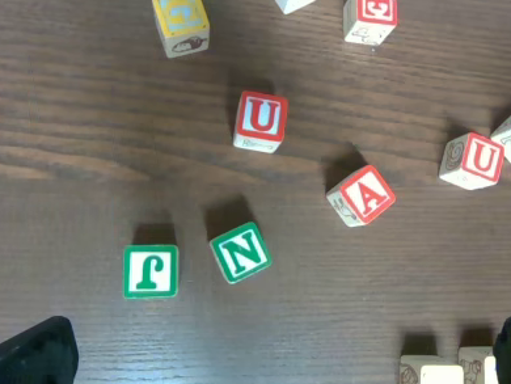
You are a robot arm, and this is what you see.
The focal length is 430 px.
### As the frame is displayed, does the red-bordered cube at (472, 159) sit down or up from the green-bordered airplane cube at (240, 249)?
up

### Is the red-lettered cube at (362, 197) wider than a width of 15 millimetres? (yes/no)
yes

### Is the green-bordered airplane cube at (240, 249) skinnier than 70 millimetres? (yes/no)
yes

